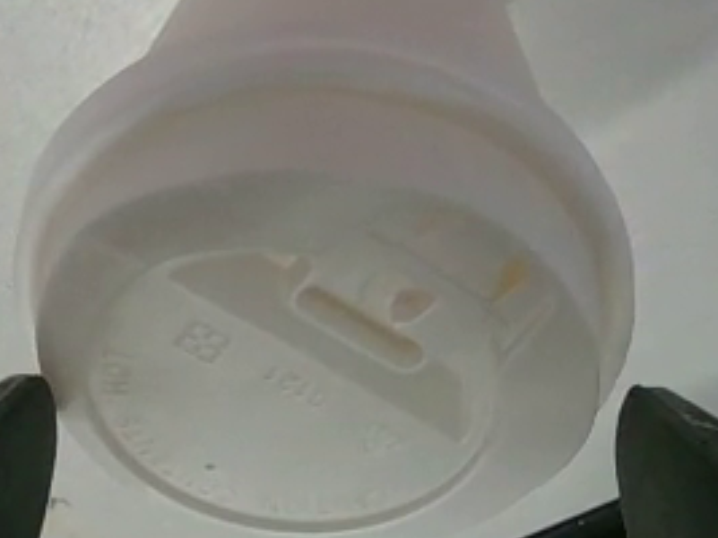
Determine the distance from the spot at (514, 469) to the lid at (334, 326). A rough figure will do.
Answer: 4 cm
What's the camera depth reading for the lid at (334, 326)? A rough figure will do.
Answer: 13 cm
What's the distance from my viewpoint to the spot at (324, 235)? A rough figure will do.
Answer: 12 cm
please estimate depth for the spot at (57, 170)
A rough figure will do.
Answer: 14 cm
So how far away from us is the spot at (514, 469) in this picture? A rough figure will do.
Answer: 15 cm
